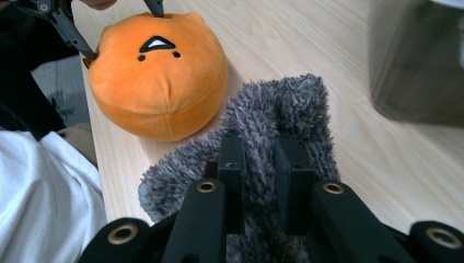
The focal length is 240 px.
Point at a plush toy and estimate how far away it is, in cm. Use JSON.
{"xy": [159, 68], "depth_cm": 18.1}
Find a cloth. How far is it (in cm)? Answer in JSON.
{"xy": [51, 208], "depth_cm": 28.9}
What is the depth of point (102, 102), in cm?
18.7
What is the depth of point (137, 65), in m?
0.182
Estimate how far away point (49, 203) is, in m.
0.289
